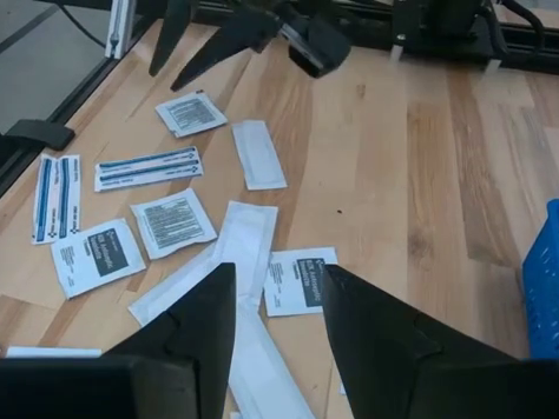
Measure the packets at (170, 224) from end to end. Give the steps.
True size ≈ 5.1 cm
Edge pixels: (141, 234), (206, 212)
Size in pixels = √((206 - 141)² + (234 - 212)²) = 69 px
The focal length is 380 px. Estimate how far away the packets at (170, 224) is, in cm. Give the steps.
Depth = focal length · true size / size in pixels = 380 · 5.1 / 69 = 28.1 cm
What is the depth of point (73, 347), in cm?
23.0
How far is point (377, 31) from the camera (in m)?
0.45
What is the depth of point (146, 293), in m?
0.26
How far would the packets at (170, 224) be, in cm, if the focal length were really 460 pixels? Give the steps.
Depth = focal length · true size / size in pixels = 460 · 5.1 / 69 = 34.0 cm
